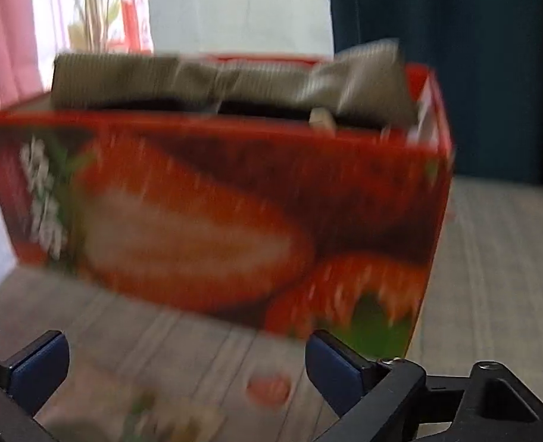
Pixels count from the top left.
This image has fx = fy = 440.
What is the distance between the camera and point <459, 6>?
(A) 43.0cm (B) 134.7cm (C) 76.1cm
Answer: A
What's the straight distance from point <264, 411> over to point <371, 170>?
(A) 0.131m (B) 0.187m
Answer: A
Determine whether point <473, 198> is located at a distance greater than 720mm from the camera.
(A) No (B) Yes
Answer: A
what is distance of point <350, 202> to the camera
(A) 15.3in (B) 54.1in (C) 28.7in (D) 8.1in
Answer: D
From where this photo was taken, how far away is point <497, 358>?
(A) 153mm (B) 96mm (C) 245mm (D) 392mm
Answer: C
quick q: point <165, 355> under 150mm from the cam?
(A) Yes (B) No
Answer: B
